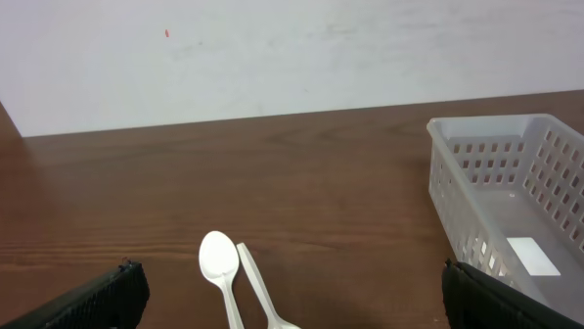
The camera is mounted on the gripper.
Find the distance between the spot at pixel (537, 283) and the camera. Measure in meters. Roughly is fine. The camera is 0.27 m from the spot at pixel (537, 283).
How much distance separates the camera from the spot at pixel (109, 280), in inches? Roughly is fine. 3 in.
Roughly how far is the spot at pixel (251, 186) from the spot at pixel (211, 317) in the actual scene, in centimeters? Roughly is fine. They're about 19 cm apart.
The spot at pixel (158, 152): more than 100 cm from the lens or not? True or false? false
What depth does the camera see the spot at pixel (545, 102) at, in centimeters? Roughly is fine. 56 cm.
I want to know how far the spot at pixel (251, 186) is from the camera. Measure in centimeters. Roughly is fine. Roughly 42 cm.
